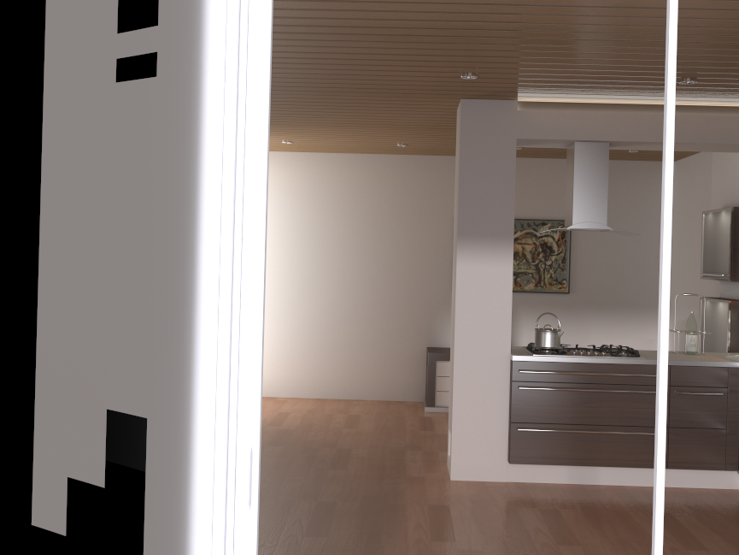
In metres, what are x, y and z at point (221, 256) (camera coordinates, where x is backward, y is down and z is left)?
(-1.95, -0.05, 0.38)

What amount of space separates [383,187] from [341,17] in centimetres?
471

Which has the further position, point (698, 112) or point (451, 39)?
point (698, 112)

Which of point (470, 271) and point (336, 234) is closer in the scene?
point (470, 271)

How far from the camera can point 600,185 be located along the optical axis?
537 centimetres

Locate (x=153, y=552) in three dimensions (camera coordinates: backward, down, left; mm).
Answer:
(-1969, 702, 552)

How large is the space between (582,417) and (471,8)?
305 cm

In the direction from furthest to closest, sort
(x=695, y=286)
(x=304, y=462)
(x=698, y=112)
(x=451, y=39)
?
(x=695, y=286) → (x=304, y=462) → (x=698, y=112) → (x=451, y=39)

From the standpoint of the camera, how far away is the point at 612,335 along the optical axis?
8.22 m

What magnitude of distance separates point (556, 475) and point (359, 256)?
3.67 m

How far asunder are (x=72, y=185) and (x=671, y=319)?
24.3ft

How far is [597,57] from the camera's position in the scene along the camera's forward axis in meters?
4.14

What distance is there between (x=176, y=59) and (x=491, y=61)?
8.99ft

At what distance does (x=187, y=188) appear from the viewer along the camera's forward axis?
1.94 metres

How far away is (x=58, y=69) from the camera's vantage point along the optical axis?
195 cm

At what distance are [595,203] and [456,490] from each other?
2.24m

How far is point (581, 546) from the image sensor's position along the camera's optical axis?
4.19m

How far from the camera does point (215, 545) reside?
1965mm

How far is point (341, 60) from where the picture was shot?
438 centimetres

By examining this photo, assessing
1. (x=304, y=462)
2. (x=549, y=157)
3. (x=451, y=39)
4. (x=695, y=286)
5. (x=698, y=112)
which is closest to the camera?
(x=451, y=39)

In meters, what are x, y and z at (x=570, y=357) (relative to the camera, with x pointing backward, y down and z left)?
(-5.26, 0.56, -1.40)

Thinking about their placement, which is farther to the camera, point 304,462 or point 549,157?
point 549,157

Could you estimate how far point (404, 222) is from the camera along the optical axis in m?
8.30
